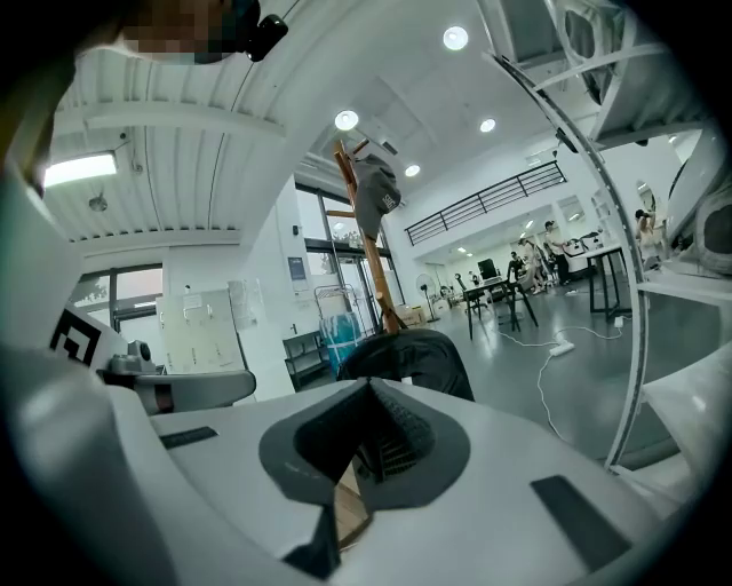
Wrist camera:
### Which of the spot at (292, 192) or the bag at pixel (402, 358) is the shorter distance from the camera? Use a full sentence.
Depth-wise, of the spot at (292, 192) and the bag at pixel (402, 358), the nearer is the bag at pixel (402, 358).

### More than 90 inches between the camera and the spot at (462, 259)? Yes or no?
yes

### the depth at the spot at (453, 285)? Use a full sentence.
From the lens, the spot at (453, 285) is about 5.514 metres away.

